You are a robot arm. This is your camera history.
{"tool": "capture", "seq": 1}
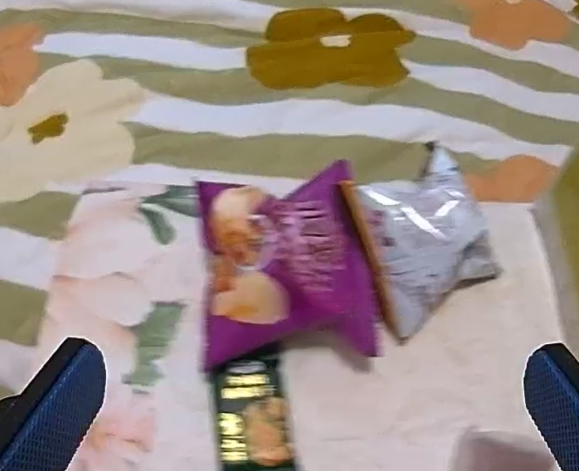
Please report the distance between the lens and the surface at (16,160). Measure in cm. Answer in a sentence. The camera sees the surface at (16,160) at a depth of 63.8 centimetres.
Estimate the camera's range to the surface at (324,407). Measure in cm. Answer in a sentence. The surface at (324,407) has a depth from the camera of 32.4 centimetres.
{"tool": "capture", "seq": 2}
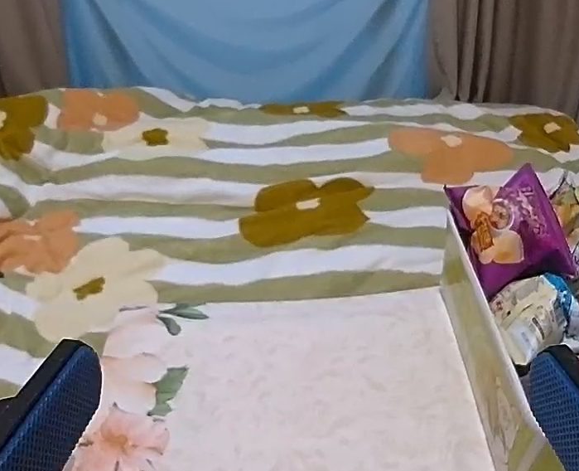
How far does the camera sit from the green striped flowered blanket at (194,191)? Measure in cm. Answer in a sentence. The green striped flowered blanket at (194,191) appears at a camera distance of 110.3 centimetres.
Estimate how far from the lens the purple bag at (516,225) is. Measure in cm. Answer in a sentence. The camera sees the purple bag at (516,225) at a depth of 45.3 centimetres.
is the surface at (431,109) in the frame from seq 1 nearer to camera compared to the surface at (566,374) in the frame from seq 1 No.
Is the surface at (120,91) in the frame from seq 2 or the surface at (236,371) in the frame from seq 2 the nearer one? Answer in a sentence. Between the surface at (120,91) in the frame from seq 2 and the surface at (236,371) in the frame from seq 2, the one more in the foreground is the surface at (236,371) in the frame from seq 2.
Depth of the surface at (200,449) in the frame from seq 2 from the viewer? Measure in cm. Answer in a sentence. Looking through the camera, the surface at (200,449) in the frame from seq 2 is about 44.7 centimetres away.
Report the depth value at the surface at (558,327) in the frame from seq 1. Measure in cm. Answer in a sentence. The camera is separated from the surface at (558,327) in the frame from seq 1 by 36.6 centimetres.
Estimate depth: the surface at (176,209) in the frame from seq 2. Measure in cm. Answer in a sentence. The camera sees the surface at (176,209) in the frame from seq 2 at a depth of 107.1 centimetres.
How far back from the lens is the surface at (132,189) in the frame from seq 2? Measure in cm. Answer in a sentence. From the lens, the surface at (132,189) in the frame from seq 2 is about 111.3 centimetres away.
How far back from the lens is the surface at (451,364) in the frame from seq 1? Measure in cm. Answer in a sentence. The surface at (451,364) in the frame from seq 1 appears at a camera distance of 34.6 centimetres.
